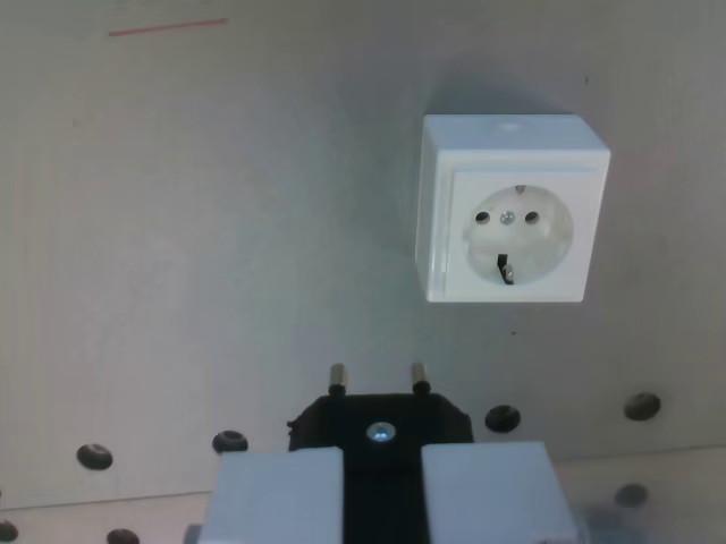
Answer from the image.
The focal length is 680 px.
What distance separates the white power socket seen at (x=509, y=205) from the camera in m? Estimated at 0.26 m.
